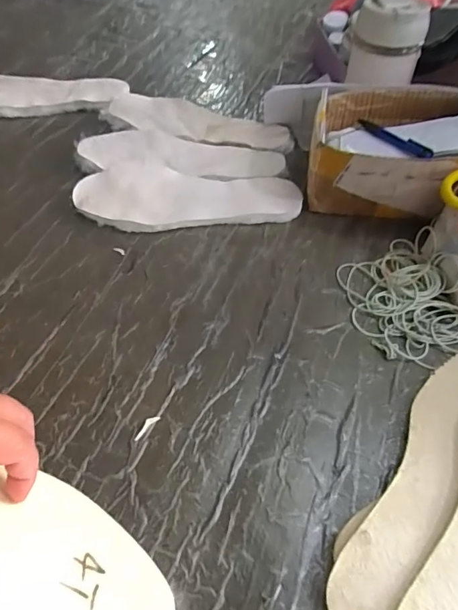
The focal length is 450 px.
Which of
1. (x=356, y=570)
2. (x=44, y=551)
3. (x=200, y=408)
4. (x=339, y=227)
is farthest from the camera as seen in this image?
(x=339, y=227)

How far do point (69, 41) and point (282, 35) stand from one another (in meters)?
0.38

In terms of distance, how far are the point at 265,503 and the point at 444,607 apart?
0.12 metres

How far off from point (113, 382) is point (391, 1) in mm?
535

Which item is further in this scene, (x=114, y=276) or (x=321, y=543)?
(x=114, y=276)

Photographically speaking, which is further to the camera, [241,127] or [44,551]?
[241,127]

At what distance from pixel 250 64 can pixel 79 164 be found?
1.203ft

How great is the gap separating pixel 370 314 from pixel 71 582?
0.33m

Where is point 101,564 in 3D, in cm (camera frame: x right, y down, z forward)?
(-7.8, 15.9, 27.3)

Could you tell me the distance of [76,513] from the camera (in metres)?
0.29

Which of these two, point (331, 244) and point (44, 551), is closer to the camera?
point (44, 551)

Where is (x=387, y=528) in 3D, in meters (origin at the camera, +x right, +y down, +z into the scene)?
(0.106, 0.150, 0.299)

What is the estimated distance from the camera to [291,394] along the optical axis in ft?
1.26

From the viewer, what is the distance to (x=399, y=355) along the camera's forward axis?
405 mm

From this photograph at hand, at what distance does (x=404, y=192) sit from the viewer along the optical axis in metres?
0.48

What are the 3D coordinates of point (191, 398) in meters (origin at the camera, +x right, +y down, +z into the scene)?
(-0.032, 0.080, 0.382)

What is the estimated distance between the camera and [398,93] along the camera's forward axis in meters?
0.53

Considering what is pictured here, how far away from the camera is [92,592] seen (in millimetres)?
258

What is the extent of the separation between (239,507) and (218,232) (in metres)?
0.30

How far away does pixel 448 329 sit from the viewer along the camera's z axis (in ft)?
1.38

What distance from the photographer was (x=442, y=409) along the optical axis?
1.183ft

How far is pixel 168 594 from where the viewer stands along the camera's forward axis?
0.28m

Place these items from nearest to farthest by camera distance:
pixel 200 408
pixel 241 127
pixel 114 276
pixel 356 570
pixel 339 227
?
pixel 356 570
pixel 200 408
pixel 114 276
pixel 339 227
pixel 241 127
